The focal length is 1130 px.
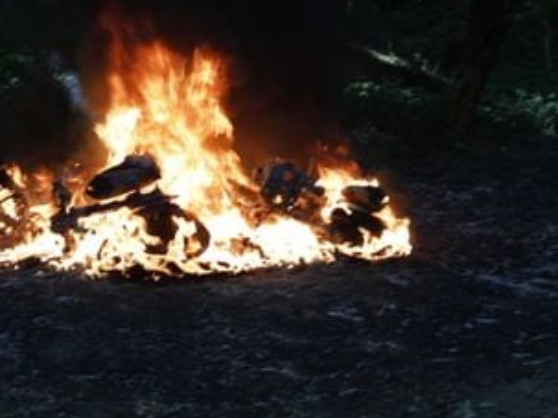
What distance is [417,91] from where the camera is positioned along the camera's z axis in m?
14.6

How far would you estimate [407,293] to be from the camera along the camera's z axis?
812 centimetres

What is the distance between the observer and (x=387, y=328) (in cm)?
741

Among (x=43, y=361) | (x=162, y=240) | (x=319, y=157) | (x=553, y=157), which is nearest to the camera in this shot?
(x=43, y=361)

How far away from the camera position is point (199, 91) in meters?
9.90

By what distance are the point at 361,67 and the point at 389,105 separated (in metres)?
2.14

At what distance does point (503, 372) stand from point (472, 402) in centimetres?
51

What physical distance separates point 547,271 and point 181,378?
3.33 metres

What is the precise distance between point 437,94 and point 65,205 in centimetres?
681

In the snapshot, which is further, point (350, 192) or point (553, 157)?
point (553, 157)

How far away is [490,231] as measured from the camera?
9.78m

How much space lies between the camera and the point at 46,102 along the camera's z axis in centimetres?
1122

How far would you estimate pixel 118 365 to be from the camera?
6.71 m

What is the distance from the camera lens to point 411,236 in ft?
31.5

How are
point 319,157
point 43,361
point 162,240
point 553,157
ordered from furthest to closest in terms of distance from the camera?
point 553,157, point 319,157, point 162,240, point 43,361

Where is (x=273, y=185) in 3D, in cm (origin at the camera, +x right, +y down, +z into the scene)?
(-5, -20, 938)

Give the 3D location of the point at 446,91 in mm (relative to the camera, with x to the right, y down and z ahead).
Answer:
(2117, -1505, 14570)

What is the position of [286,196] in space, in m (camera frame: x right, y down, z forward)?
(0.06, -0.11, 9.35)

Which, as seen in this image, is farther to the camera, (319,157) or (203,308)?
(319,157)

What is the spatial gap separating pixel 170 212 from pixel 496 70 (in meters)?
9.70

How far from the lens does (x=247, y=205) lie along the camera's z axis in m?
9.40

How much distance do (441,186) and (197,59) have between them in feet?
9.90
